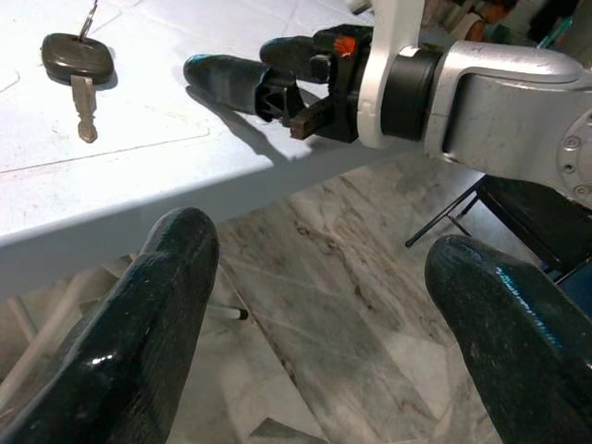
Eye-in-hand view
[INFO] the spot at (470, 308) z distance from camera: 80 millimetres.
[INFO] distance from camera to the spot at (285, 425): 820 millimetres.
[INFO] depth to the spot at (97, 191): 159 millimetres.
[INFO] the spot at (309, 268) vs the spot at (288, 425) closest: The spot at (288, 425).
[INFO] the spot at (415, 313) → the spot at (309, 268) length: 361 millimetres.
